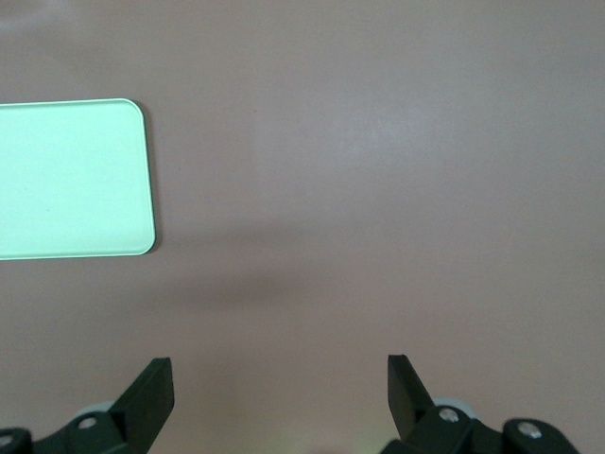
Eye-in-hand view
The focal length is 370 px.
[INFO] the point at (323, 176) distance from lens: 62.2 centimetres.
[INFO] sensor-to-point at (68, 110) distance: 61.4 centimetres.
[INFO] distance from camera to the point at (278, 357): 67.1 centimetres.
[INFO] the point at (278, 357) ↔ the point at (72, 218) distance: 44.2 centimetres.
